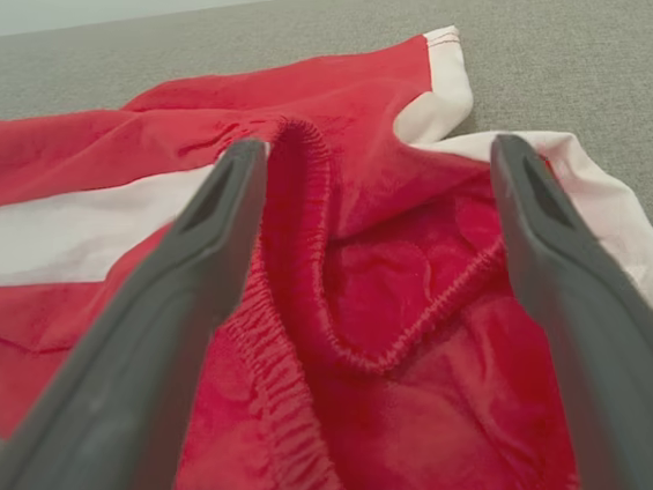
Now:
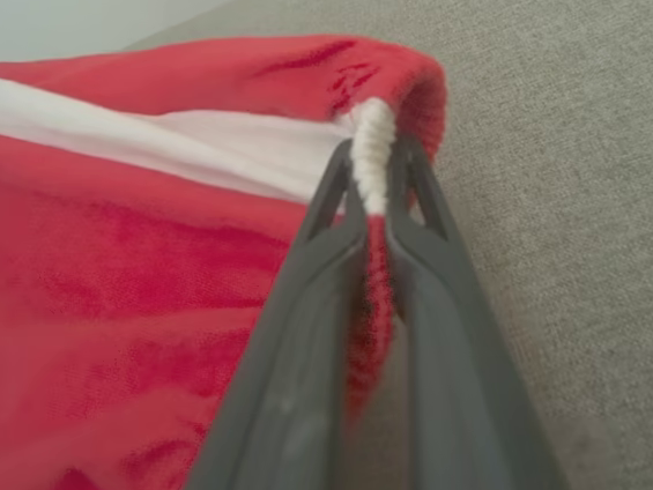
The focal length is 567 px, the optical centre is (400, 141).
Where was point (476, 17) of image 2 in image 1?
[599, 60]
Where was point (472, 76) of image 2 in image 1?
[592, 100]
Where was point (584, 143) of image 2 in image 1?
out of view
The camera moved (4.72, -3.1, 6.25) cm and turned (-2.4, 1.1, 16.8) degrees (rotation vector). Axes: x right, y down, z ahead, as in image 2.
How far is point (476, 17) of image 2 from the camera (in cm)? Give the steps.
Match in image 1: (599, 60)
Lens distortion: small
With the camera's turn undone = (599, 60) rotated by (2.4, -1.1, -16.8) degrees = (553, -16)
Parallax in x = 553 − 476 = 77 px
Pixels from centre = 553 − 400 = 153 px
Depth = (focal length × move right − pixels from centre × move ahead) ÷ parallax = (567 × 4.72 − 153 × 6.25) ÷ 77 = (2676.24 − 956.25) ÷ 77 = 1719.99 ÷ 77 = 22.3 cm
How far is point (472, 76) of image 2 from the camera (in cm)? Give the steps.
Match in image 1: (592, 100)
Lens distortion: small
With the camera's turn undone = (592, 100) rotated by (2.4, -1.1, -16.8) degrees = (558, 24)
Parallax in x = 558 − 472 = 86 px
Pixels from centre = 558 − 400 = 158 px
Depth = (focal length × move right − pixels from centre × move ahead) ÷ parallax = (567 × 4.72 − 158 × 6.25) ÷ 86 = (2676.24 − 987.5) ÷ 86 = 1688.74 ÷ 86 = 19.6 cm
